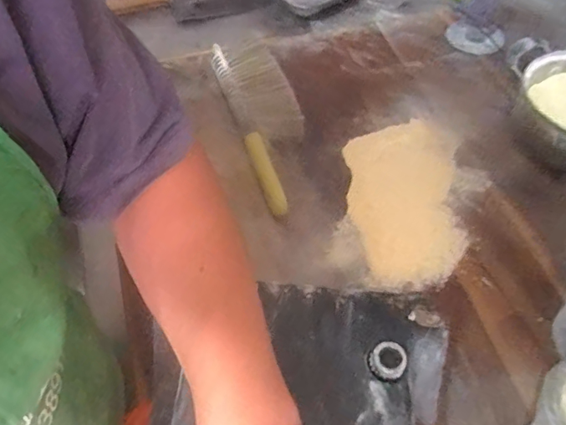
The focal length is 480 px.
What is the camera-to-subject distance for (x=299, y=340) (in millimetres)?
364

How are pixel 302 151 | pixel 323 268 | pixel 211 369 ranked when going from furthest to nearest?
pixel 302 151 > pixel 323 268 > pixel 211 369

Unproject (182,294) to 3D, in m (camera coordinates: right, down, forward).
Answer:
(-0.059, 0.048, 0.279)

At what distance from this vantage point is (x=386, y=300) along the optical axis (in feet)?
1.276

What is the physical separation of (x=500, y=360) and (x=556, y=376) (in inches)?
3.52

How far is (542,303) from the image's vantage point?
1.678ft

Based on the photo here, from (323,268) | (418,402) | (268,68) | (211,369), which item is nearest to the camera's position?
(211,369)

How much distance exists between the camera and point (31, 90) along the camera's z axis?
0.759 ft

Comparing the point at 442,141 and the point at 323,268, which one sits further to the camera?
the point at 442,141

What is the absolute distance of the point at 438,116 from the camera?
0.675 m

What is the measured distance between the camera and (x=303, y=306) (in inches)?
14.98

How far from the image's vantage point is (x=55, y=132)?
25.5 cm

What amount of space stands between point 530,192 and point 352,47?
347 millimetres

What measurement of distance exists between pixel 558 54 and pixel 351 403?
1.716 ft

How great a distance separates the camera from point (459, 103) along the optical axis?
27.29 inches

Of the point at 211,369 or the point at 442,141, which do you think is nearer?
the point at 211,369

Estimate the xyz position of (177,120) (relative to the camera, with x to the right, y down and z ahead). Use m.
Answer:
(-0.071, -0.062, 0.319)

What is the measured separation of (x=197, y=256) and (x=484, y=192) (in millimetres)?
428

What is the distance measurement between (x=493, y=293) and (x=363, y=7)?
58.7cm

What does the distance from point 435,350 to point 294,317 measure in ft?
0.365

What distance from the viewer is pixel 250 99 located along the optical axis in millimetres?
659

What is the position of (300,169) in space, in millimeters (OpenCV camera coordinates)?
(22, -55, 605)
